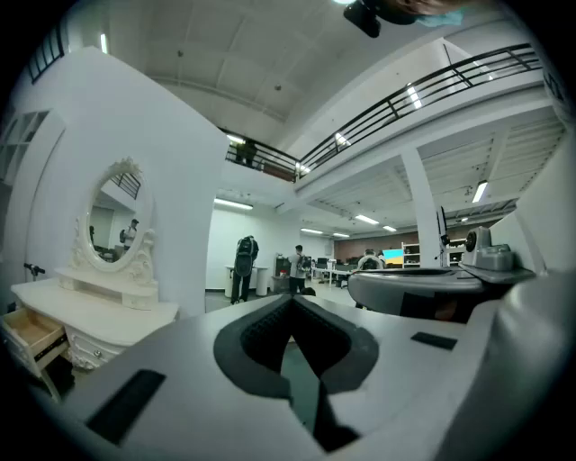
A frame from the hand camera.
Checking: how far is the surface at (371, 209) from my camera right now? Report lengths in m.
3.885 m

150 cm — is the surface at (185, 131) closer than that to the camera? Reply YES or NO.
YES

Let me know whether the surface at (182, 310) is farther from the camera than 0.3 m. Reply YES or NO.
YES

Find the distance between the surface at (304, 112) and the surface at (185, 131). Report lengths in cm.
405.2 cm

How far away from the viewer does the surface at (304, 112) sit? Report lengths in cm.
339.6 cm

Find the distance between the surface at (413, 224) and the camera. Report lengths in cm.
448.6 cm

